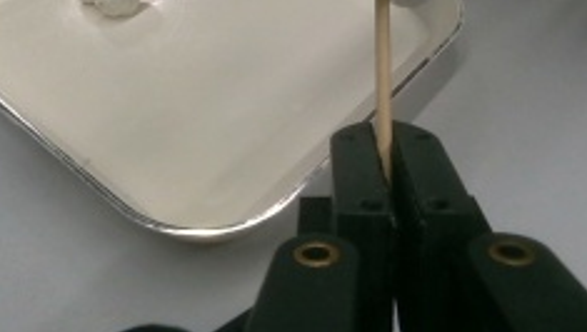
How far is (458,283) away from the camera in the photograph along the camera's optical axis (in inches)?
2.81

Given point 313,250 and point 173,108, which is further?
point 173,108

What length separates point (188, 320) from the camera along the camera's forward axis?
14.1cm

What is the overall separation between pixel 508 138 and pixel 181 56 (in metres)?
0.119

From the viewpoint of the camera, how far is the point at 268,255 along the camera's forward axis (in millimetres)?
153

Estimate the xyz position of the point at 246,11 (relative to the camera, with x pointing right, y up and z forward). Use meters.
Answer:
(-0.018, 0.060, 0.210)

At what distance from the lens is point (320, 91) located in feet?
0.619

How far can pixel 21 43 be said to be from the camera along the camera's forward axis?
190 mm

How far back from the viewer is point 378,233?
0.252 ft

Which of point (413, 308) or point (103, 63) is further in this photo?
point (103, 63)

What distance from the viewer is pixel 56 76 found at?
183mm

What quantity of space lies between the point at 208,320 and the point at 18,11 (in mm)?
137

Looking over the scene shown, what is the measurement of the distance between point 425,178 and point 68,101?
0.440 feet

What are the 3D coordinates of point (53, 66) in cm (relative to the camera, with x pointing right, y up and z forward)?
(-8.0, 3.4, 18.5)

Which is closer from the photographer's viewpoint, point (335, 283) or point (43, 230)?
point (335, 283)

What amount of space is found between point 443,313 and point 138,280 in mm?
94

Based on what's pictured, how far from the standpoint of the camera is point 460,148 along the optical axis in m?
0.182

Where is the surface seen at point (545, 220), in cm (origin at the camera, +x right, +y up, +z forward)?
(8.0, -1.7, 16.7)

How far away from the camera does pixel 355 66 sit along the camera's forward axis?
0.197 metres

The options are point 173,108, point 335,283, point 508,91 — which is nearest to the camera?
point 335,283

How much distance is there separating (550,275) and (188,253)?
0.107 meters

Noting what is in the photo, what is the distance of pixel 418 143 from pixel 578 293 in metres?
0.039

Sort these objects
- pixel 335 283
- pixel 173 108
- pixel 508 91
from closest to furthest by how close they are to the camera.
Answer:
pixel 335 283
pixel 173 108
pixel 508 91
